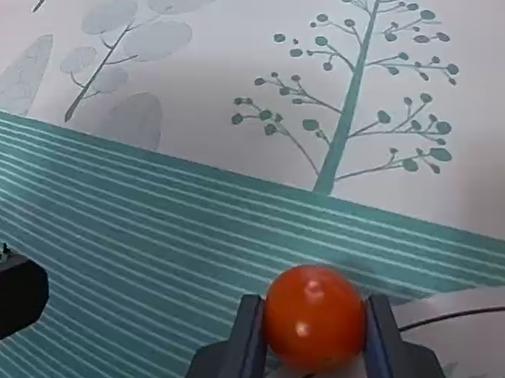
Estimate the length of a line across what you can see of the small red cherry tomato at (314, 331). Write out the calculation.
Actual size ≈ 2.9 cm
Edges: (313, 374), (316, 266)
Apparent size = √((316 − 313)² + (374 − 266)²) = 108 px
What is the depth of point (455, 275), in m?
0.13
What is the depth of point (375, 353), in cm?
10.0
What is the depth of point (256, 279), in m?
0.14
